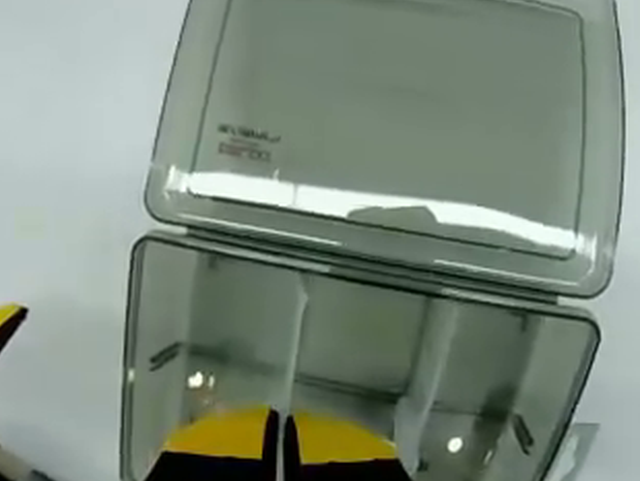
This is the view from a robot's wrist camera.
Depth to the point at (211,25), please. Tell me briefly. -> Measured from the camera, the point at (211,25) is 148 millimeters away.
Depth to the point at (444,87), please. Tell me briefly. -> Measured from the camera, the point at (444,87) is 140 millimeters away.
Depth to the point at (137,195), please. Tell me briefly. -> Measured from the camera, the point at (137,195) is 190 millimeters away.
Depth to the point at (25,114), please. Tell me briefly. -> Measured from the camera, the point at (25,114) is 200 millimeters away.
Depth to the point at (314,207), please. Tell me briefly. -> Measured from the camera, the point at (314,207) is 146 millimeters away.
